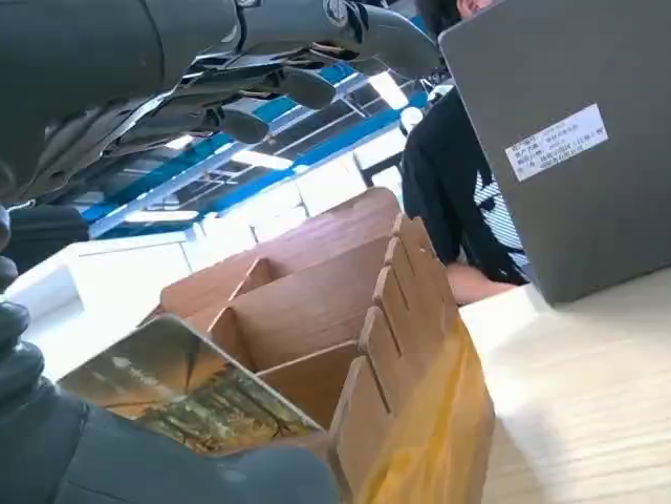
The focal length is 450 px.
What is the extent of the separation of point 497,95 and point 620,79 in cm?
8.0

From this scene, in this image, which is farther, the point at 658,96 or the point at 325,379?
the point at 658,96

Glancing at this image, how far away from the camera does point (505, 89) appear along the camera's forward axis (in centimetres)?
31.5

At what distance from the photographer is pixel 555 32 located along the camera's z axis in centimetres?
29.4

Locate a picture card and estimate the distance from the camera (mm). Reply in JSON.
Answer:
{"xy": [193, 392], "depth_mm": 119}

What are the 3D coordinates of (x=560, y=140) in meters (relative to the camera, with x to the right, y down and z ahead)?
(0.163, -0.081, 0.328)

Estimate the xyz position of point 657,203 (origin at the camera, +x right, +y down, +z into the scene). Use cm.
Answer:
(24.5, -3.7, 34.2)

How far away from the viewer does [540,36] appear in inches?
11.67

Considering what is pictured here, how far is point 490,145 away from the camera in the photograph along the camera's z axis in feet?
1.098

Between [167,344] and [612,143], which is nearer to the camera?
[167,344]

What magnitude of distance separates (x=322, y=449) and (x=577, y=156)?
30.8 centimetres

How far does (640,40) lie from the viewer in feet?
0.961

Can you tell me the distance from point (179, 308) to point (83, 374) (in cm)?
20.9

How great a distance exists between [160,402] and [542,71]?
0.310 metres

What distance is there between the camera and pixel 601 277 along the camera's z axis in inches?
14.84

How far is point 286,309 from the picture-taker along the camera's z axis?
23.5cm

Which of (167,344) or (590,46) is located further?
(590,46)

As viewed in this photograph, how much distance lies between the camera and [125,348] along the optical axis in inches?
4.33
